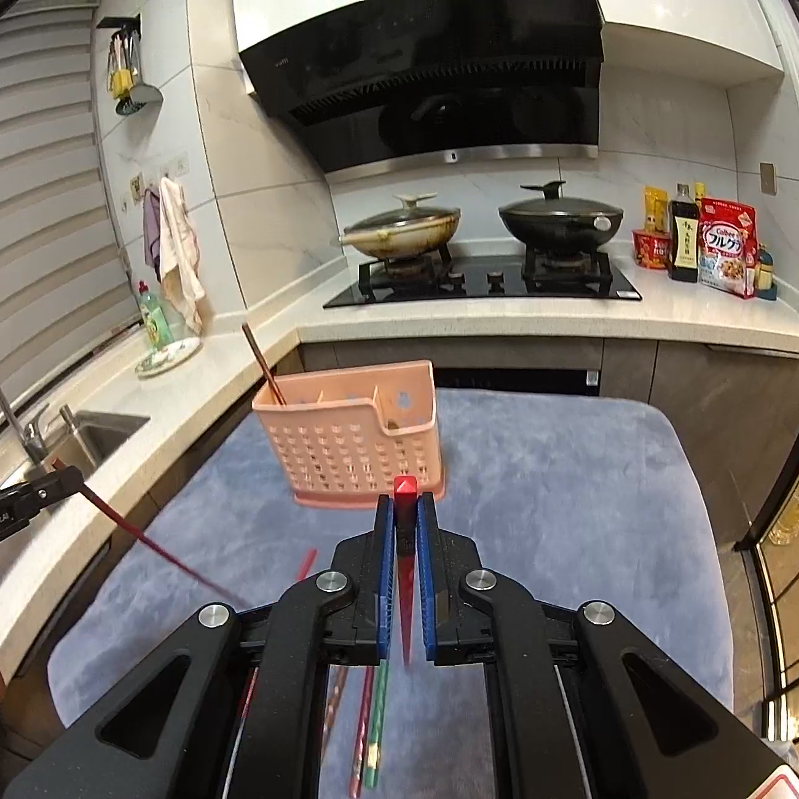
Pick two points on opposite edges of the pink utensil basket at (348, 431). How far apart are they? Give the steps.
Real span ≈ 16.1 cm
Edges: (340, 369), (355, 508)
Span in pixels = √((355 - 340)² + (508 - 369)²) = 140 px
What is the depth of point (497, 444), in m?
0.490
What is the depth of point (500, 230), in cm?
112.9
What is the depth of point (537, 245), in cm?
82.2
